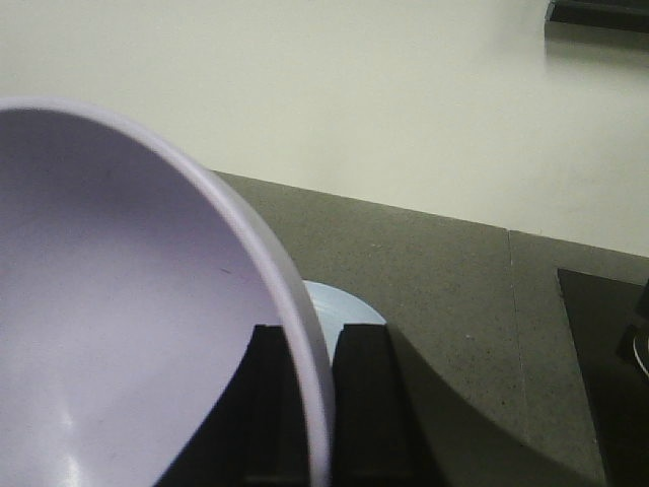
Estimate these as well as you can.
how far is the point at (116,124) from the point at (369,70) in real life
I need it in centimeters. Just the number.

69.5

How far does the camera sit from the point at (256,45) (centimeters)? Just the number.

78.7

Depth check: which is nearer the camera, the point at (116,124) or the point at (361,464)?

point at (361,464)

